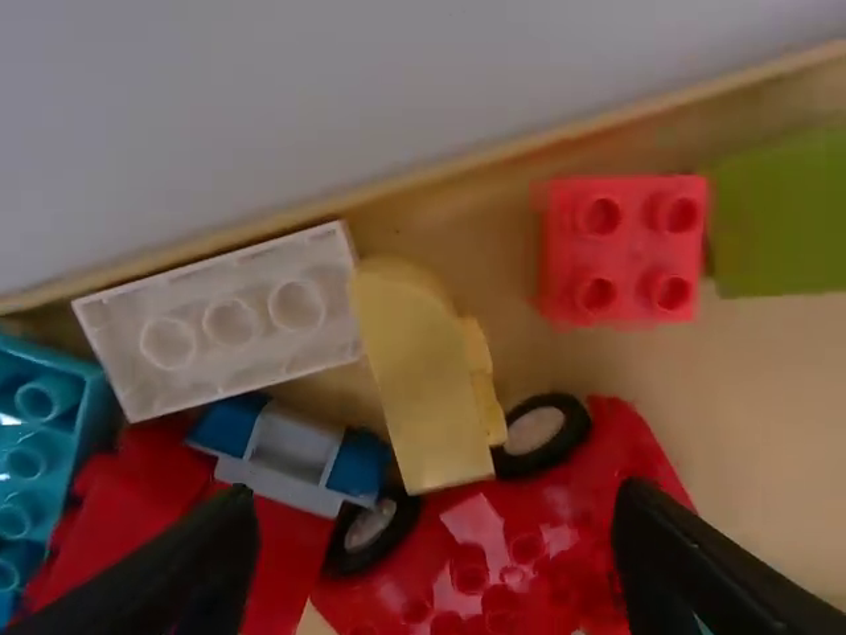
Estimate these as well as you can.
**Question:** How much does the wrist need to advance for the fingertips to be even with the yellow curved block at pixel (419, 377)? [m] Round it.
**Answer:** 0.02 metres

**Question:** Is the red block at pixel (624, 249) less than 0.04 metres away from the gripper tips or not? (yes/no)
**Answer:** no

**Question:** Quick check: the teal block at pixel (41, 450) or the white block at pixel (224, 319), which is closer to the claw?
**Answer:** the white block

**Question:** Figure out if the end effector must move up or down in its own image frame to point at the yellow curved block at pixel (419, 377).
**Answer:** up

